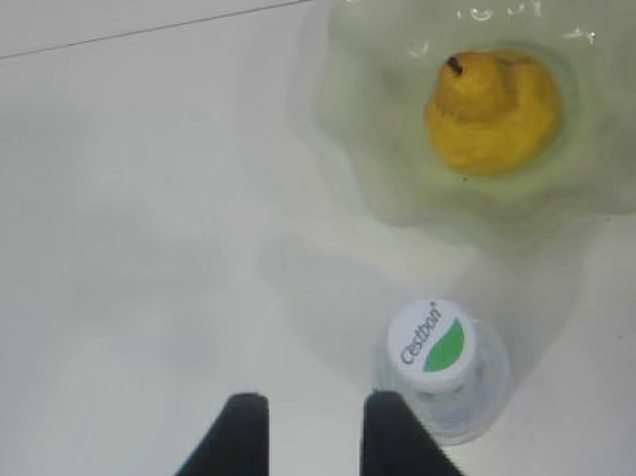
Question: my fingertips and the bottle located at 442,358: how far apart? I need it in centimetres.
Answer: 14.8 cm

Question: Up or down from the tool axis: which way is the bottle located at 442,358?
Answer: down

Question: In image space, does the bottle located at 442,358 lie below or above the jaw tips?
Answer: above

